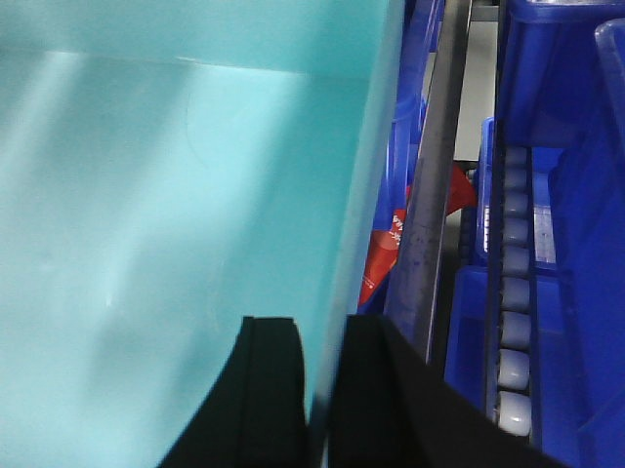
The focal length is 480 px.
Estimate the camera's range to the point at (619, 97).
31.7 centimetres
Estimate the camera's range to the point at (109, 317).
22.3 centimetres
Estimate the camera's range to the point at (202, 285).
22.3 centimetres
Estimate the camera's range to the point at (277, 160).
22.4 centimetres
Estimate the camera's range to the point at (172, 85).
23.9 centimetres
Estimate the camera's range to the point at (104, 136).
23.4 centimetres
